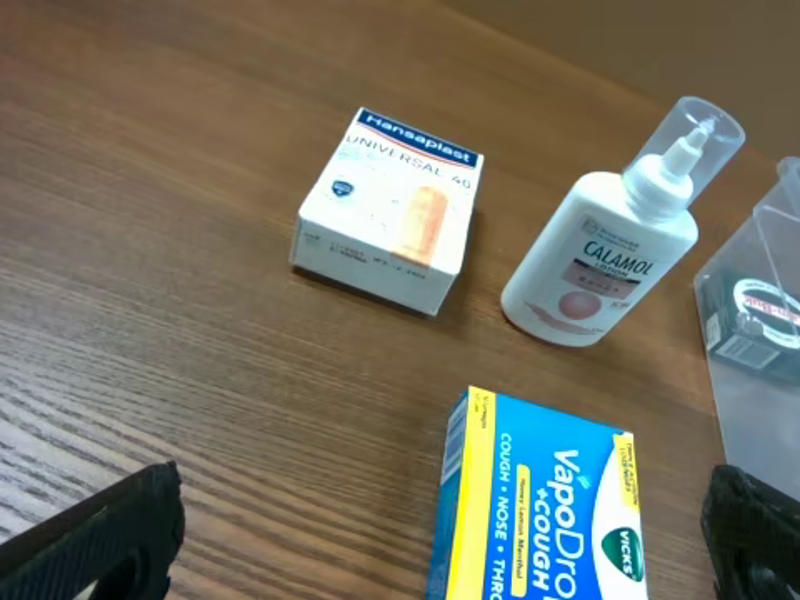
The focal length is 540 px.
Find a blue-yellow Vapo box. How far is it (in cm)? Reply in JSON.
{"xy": [539, 509], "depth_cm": 20.5}
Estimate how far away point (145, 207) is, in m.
0.27
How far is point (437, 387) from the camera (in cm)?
26.0
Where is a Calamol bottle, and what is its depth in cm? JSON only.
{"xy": [617, 235], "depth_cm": 23.9}
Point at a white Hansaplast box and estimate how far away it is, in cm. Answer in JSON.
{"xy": [384, 217], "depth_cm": 26.3}
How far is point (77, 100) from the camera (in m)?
0.30
